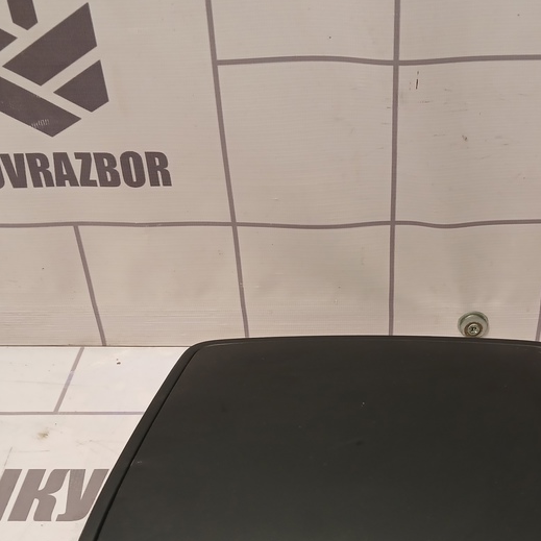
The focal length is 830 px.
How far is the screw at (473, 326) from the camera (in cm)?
57.0
